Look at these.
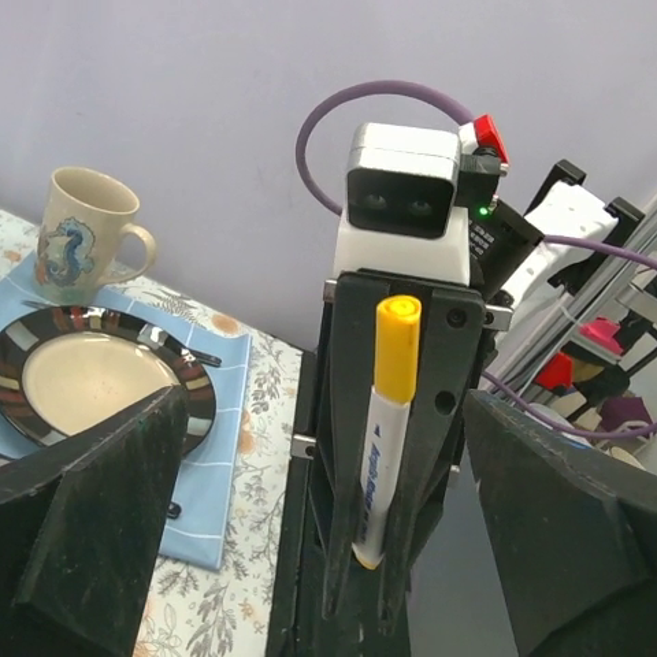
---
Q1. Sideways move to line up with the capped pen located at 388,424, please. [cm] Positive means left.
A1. -1.9

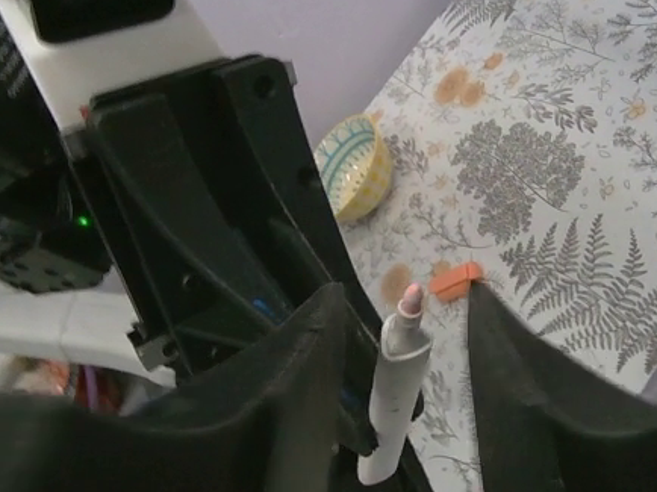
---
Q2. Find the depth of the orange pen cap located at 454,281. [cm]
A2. 47.6

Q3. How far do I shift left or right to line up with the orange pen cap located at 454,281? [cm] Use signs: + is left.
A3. -3.4

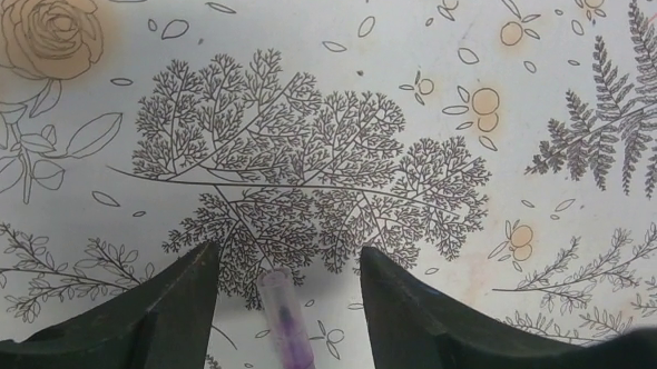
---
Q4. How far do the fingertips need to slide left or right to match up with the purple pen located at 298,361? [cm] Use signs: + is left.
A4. -0.4

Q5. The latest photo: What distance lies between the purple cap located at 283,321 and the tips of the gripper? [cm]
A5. 2.5

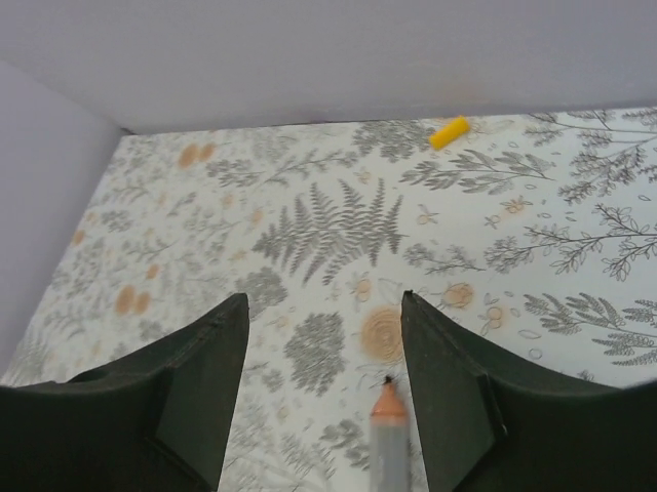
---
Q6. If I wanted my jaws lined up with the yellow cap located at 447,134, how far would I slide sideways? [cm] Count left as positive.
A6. -9.2

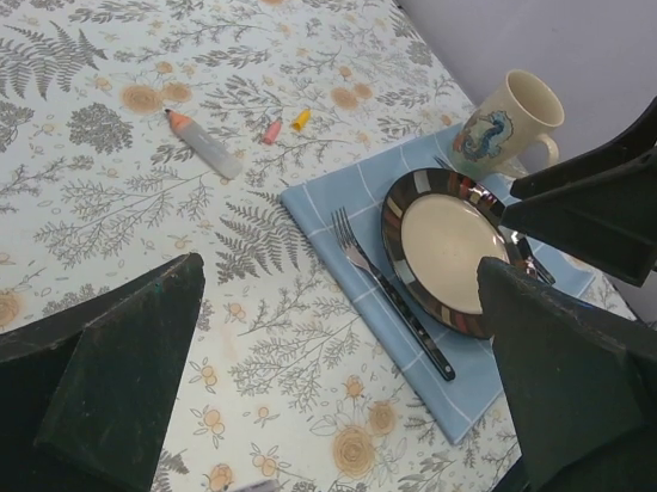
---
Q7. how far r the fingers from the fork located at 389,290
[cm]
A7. 35.8

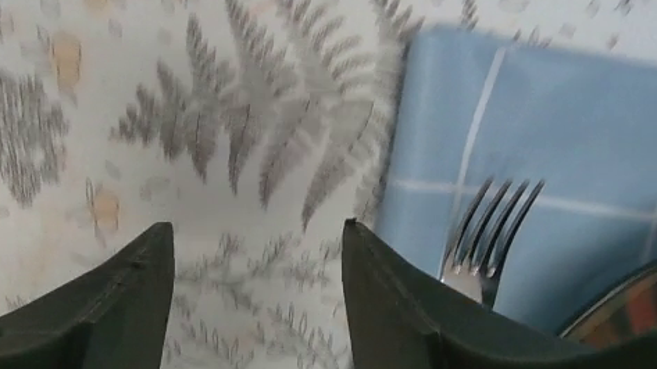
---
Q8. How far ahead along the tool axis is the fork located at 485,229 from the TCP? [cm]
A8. 3.5

